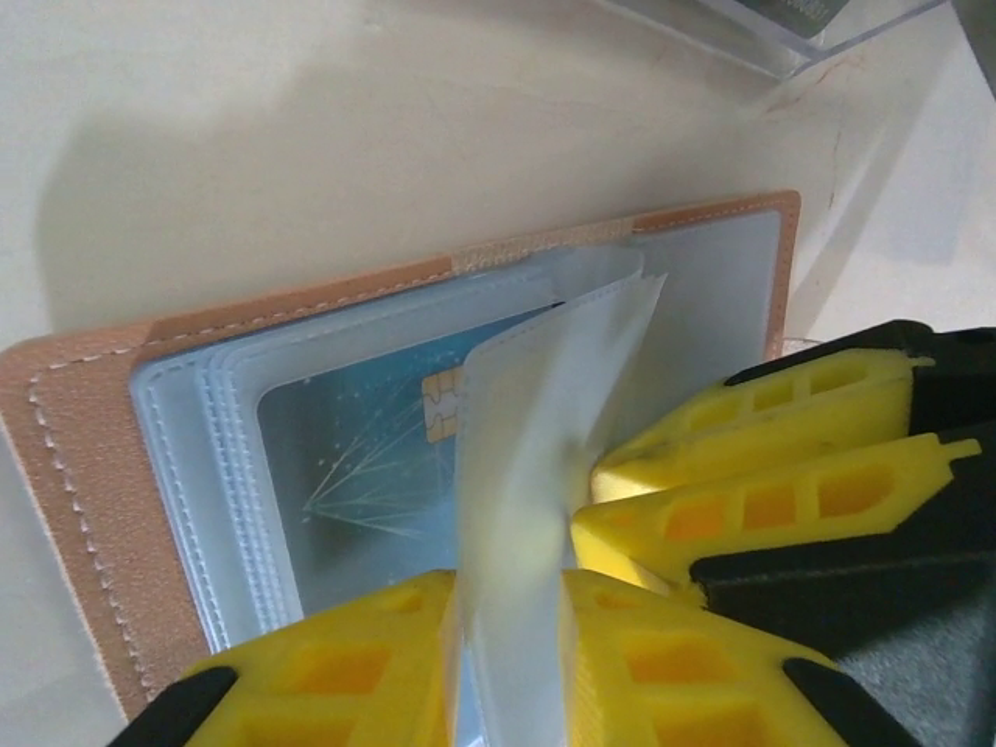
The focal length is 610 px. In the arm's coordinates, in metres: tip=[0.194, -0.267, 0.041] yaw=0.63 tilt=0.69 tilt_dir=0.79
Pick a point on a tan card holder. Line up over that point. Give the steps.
Tan card holder: pixel (94, 452)
Going straight down, the gripper lands at: (467, 565)
Gap right in the image ≈ -0.046 m
Gap up in the image ≈ 0.031 m
Image right, in the arm's axes = (cos(yaw), sin(yaw)) = (cos(0.63), sin(0.63)) = (0.808, 0.589)
Image up, in the arm's axes = (-sin(yaw), cos(yaw)) = (-0.589, 0.808)
Move = gap right × image right + gap up × image up = -0.046 × (0.808, 0.589) + 0.031 × (-0.589, 0.808) = (-0.055, -0.002) m
New position = tip + move = (0.194, -0.267) + (-0.055, -0.002) = (0.139, -0.269) m
Distance to move = √((-0.055)² + (-0.002)²) = 0.055 m
Lined up before the move (within 0.02 m)? 0.055 ≥ 0.02, so no
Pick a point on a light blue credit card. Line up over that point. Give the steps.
Light blue credit card: pixel (366, 459)
Going straight down, the gripper lands at: (467, 565)
Gap right in the image ≈ -0.014 m
Gap up in the image ≈ 0.022 m
Image right, in the arm's axes = (cos(yaw), sin(yaw)) = (cos(0.63), sin(0.63)) = (0.808, 0.589)
Image up, in the arm's axes = (-sin(yaw), cos(yaw)) = (-0.589, 0.808)
Move = gap right × image right + gap up × image up = -0.014 × (0.808, 0.589) + 0.022 × (-0.589, 0.808) = (-0.024, 0.010) m
New position = tip + move = (0.194, -0.267) + (-0.024, 0.010) = (0.170, -0.257) m
Distance to move = √((-0.024)² + 0.010²) = 0.026 m
Lined up before the move (within 0.02 m)? 0.026 ≥ 0.02, so no
